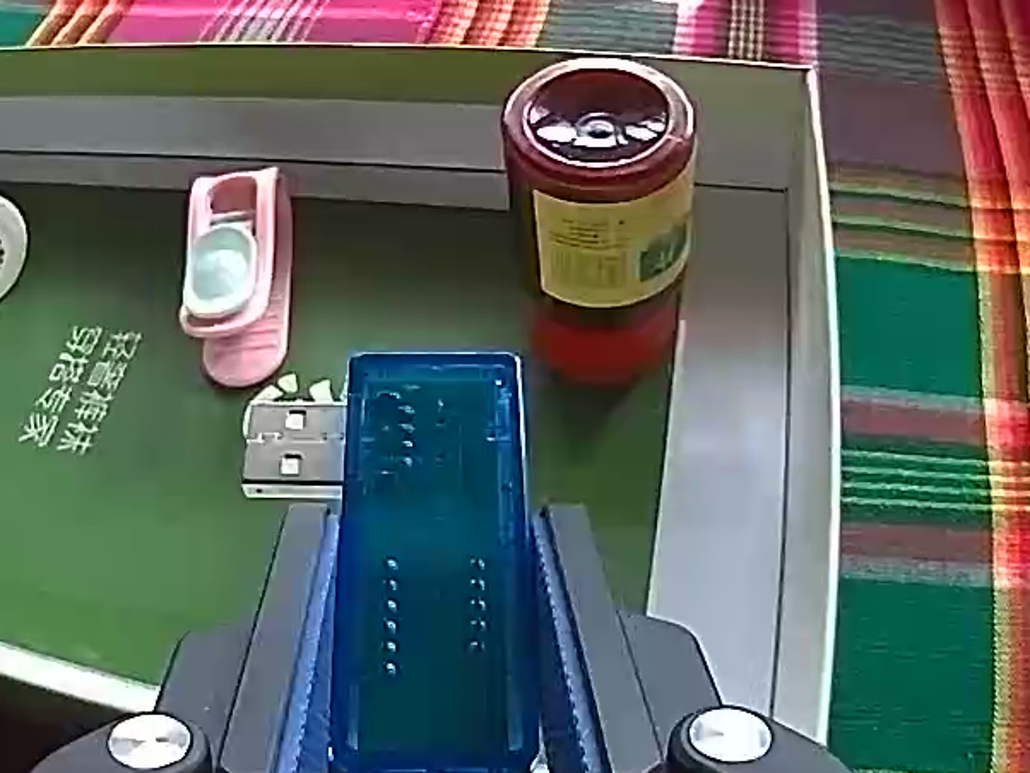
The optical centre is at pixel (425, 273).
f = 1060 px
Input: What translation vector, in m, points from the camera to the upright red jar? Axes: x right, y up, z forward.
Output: (0.027, 0.009, 0.163)
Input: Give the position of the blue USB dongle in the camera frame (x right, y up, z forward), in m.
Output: (0.001, -0.032, 0.120)
